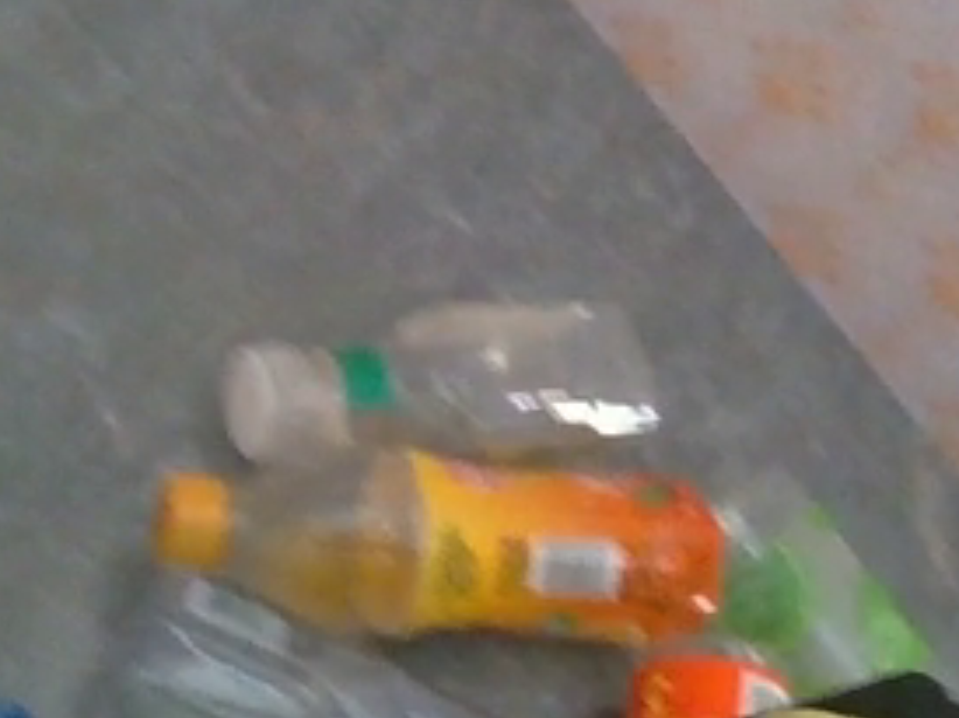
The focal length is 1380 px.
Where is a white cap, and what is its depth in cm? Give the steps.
Pixel: (281, 390)
Edges: (276, 344), (293, 462)
Size in pixels = sqrt((293 - 276)^2 + (462 - 344)^2) = 119 px
Physical size ≈ 4.1 cm
Depth = focal length * physical size / size in pixels = 1380 * 4.1 / 119 = 47.5 cm
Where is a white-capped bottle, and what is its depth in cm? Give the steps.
Pixel: (467, 380)
Edges: (224, 388), (651, 377)
Size in pixels = sqrt((651 - 224)^2 + (388 - 377)^2) = 427 px
Physical size ≈ 16.7 cm
Depth = focal length * physical size / size in pixels = 1380 * 16.7 / 427 = 54.0 cm
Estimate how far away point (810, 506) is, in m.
0.55
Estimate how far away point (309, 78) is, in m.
0.62
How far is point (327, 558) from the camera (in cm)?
45.2
